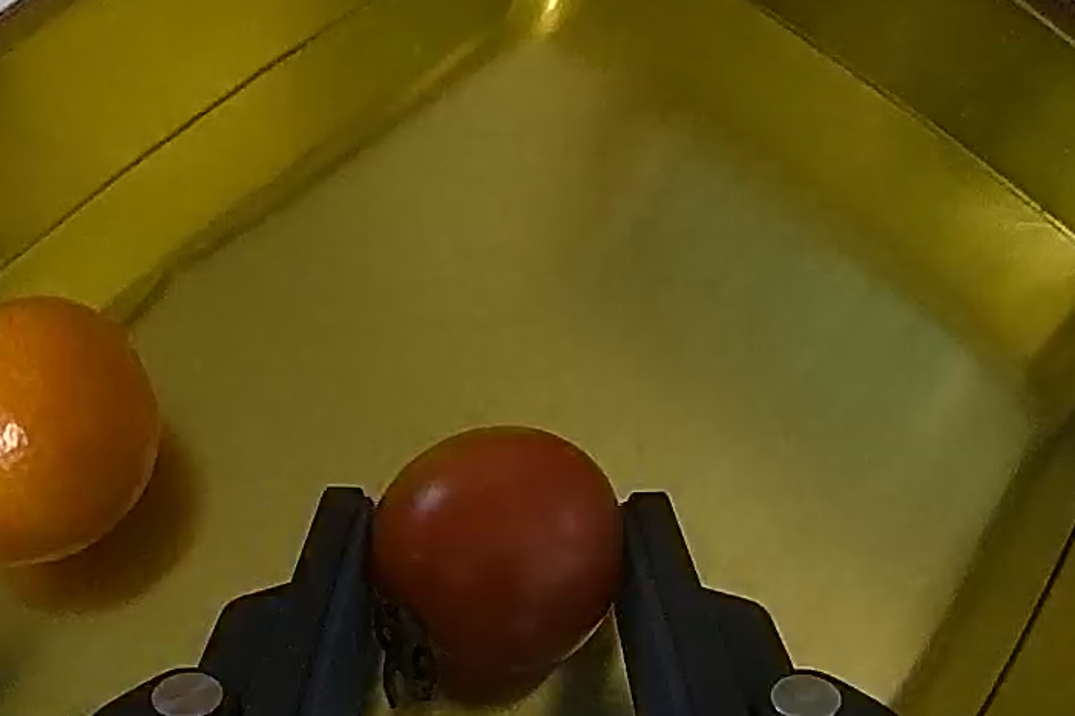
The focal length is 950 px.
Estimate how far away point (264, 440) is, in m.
0.145
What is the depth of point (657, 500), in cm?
11.5
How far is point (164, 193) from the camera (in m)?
0.166
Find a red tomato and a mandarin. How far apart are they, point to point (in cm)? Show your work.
Red tomato: pixel (499, 531), depth: about 10.6 cm
Mandarin: pixel (29, 426), depth: about 11.1 cm
Offset across the image: about 6.1 cm
Depth offset = 11.1 - 10.6 = 0.5 cm
Distance = sqrt(offset across the image^2 + depth offset^2) = sqrt(6.1^2 + 0.5^2) = 6.1 cm
